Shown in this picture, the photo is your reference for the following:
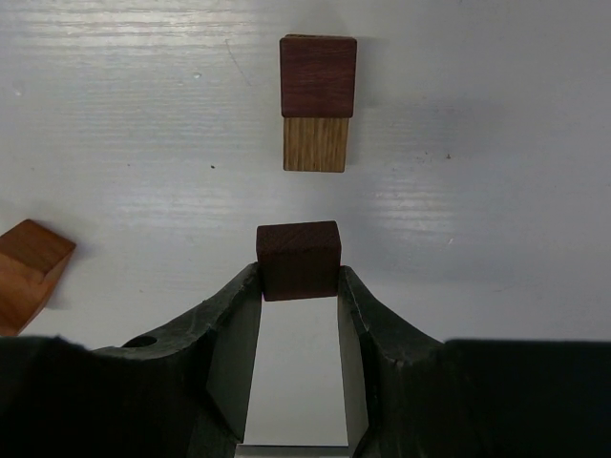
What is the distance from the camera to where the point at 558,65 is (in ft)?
0.56

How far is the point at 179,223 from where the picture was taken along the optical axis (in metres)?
0.21

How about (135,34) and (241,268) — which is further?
(241,268)

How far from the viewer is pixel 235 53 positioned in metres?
0.17

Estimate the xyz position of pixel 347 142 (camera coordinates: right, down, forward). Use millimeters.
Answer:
(17, -42, 189)

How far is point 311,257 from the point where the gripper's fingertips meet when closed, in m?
0.01

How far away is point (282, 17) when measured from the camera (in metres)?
0.16

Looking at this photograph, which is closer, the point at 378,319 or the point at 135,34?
the point at 378,319

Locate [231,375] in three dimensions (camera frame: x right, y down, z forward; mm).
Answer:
(-21, 38, 95)

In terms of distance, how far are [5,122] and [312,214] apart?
16.0 cm

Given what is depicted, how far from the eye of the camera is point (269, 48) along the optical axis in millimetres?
168

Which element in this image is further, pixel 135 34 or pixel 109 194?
pixel 109 194

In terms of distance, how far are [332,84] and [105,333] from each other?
0.719 feet

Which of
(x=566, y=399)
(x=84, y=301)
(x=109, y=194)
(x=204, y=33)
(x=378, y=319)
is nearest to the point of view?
(x=566, y=399)

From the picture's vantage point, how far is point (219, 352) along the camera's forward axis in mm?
84

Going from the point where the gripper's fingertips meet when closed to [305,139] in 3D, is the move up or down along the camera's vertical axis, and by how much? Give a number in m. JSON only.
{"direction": "up", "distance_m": 0.059}

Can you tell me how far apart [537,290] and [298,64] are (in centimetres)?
19.9

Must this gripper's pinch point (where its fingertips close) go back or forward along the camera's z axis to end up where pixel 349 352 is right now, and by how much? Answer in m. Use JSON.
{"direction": "back", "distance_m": 0.052}

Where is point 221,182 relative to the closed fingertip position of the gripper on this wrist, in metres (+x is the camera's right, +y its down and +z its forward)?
(-0.043, -0.042, 0.050)

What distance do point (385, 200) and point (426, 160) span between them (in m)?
0.03

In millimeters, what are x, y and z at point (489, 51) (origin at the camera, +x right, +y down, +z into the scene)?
(80, -80, 169)

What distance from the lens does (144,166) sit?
194mm

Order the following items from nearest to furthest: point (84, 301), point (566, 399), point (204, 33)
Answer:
point (566, 399) → point (204, 33) → point (84, 301)

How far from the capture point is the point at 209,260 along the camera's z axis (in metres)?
0.22

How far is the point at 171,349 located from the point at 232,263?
0.16 m

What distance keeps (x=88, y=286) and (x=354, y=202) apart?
172mm

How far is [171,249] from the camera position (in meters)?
0.22
